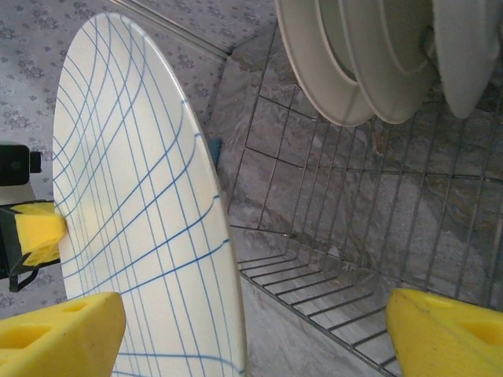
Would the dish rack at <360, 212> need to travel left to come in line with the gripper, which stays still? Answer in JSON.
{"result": true}

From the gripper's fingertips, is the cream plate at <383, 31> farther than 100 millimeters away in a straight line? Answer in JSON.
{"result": true}

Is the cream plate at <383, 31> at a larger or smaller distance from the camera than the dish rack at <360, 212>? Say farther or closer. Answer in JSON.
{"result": "closer"}

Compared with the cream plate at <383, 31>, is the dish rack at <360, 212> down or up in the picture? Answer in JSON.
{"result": "down"}

